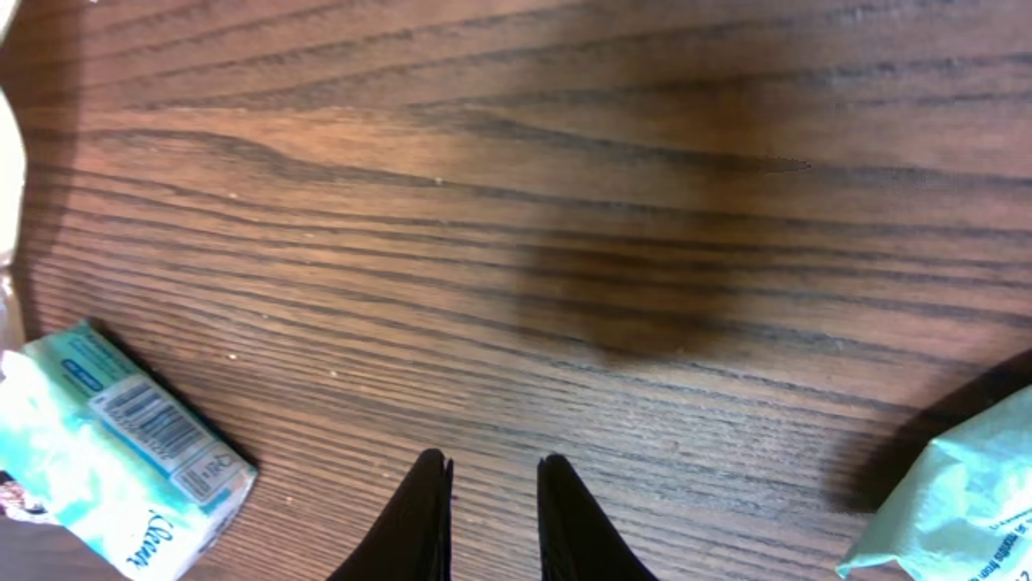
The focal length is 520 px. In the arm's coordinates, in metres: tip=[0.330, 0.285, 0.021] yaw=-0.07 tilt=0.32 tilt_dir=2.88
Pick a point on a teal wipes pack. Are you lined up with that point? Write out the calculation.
Teal wipes pack: pixel (137, 478)
Going straight down, the gripper lands at: (549, 399)
Offset right in the image: about -0.113 m
Offset up in the image: about -0.036 m
Image right, in the arm's axes = (cos(yaw), sin(yaw)) = (cos(-0.07), sin(-0.07)) = (0.998, -0.070)
Image up, in the arm's axes = (-sin(yaw), cos(yaw)) = (0.070, 0.998)
Move = offset right * image right + offset up * image up = -0.113 * (0.998, -0.070) + (-0.036) * (0.070, 0.998) = (-0.115, -0.028) m
New position = tip + move = (0.330, 0.285) + (-0.115, -0.028) = (0.215, 0.257) m
Distance to move = sqrt((-0.115)^2 + (-0.028)^2) = 0.118 m
Lined up (within 0.02 m)? 0.118 >= 0.02, so no
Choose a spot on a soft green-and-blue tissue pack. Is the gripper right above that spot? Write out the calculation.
Soft green-and-blue tissue pack: pixel (952, 525)
Going straight down, the gripper lands at: (549, 399)
Offset right in the image: about 0.072 m
Offset up in the image: about 0.000 m
Image right, in the arm's axes = (cos(yaw), sin(yaw)) = (cos(-0.07), sin(-0.07)) = (0.998, -0.070)
Image up, in the arm's axes = (-sin(yaw), cos(yaw)) = (0.070, 0.998)
Move = offset right * image right + offset up * image up = 0.072 * (0.998, -0.070) + 0.000 * (0.070, 0.998) = (0.072, -0.005) m
New position = tip + move = (0.330, 0.285) + (0.072, -0.005) = (0.402, 0.280) m
Distance to move = sqrt(0.072^2 + (-0.005)^2) = 0.072 m
Lined up (within 0.02 m)? 0.072 >= 0.02, so no
